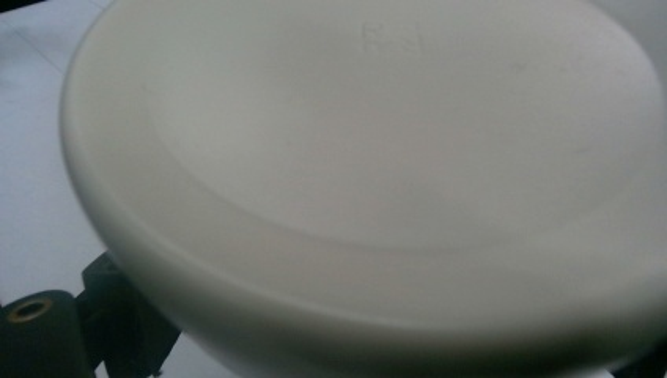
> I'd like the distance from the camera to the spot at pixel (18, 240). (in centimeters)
Roughly 20.1 cm.
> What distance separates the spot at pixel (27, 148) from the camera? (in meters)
Roughly 0.256 m.
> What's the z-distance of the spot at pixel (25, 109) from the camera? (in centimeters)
Roughly 29.0 cm.
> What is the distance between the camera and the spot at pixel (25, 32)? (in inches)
Roughly 15.3 in.
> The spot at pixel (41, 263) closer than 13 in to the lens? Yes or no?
Yes.
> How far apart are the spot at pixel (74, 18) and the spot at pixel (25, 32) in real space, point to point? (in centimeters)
Roughly 5.2 cm.
